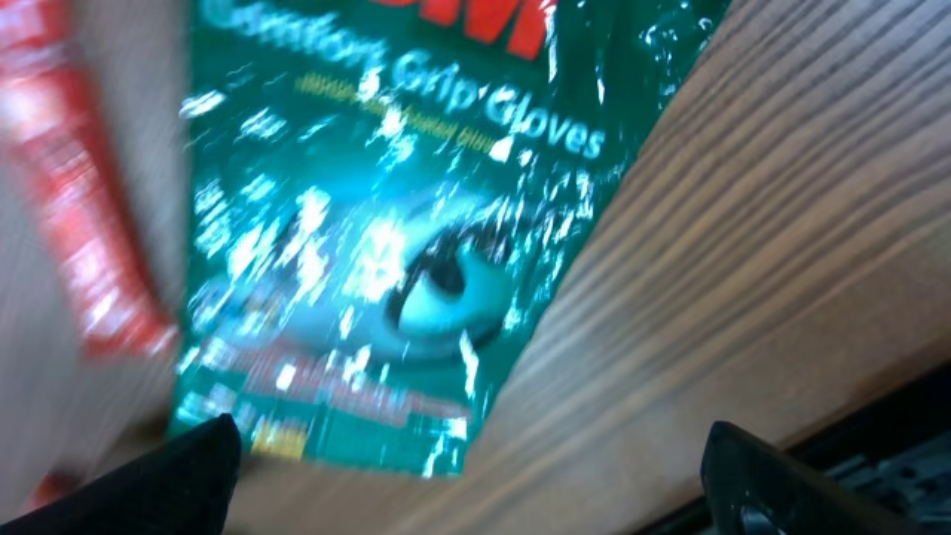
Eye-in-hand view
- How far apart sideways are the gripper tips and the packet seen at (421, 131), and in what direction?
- 1.6 centimeters left
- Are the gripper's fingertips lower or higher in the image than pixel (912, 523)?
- higher
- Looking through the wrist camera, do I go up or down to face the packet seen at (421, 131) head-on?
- up
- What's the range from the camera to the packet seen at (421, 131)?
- 14.9 centimeters
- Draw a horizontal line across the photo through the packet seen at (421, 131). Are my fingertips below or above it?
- below
